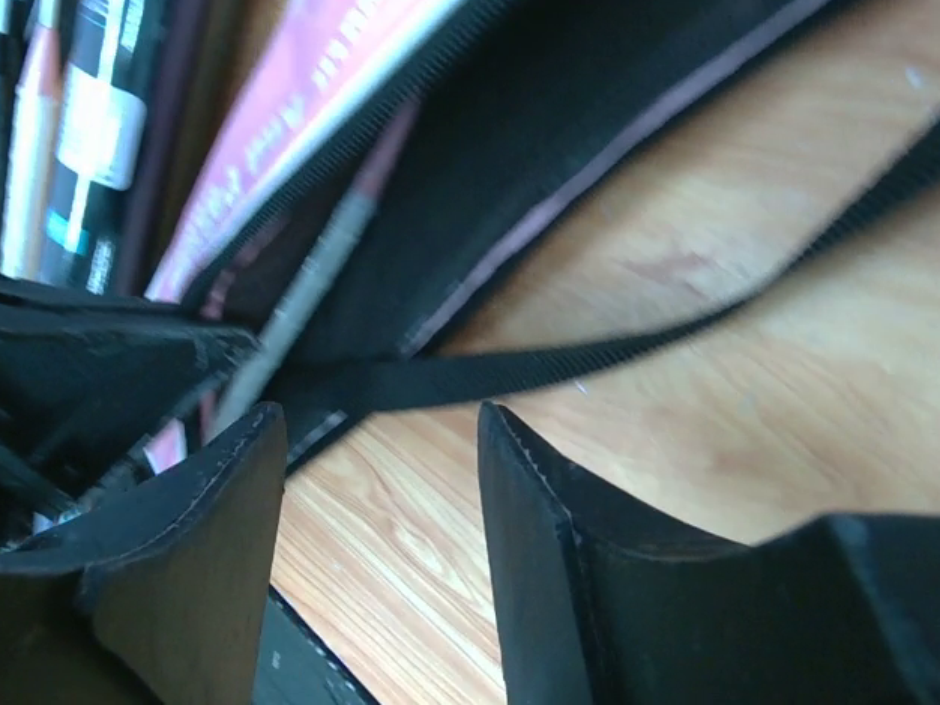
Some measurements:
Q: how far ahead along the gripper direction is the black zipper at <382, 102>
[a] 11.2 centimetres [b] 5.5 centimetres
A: [b]
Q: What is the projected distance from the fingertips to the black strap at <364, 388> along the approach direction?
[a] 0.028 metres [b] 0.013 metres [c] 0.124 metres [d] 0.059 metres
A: [d]
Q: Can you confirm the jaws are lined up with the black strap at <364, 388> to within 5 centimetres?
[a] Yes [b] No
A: [b]
